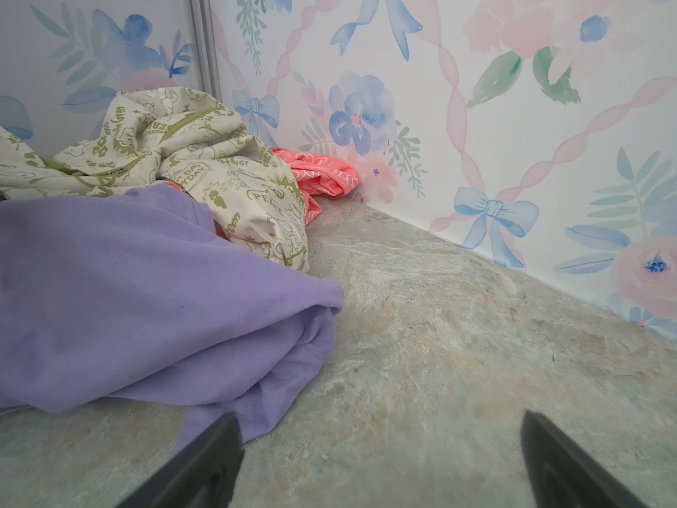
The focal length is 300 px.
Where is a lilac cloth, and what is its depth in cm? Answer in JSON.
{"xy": [127, 307], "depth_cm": 21.2}
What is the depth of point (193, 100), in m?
0.526
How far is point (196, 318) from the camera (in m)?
0.214
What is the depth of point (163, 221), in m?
0.245
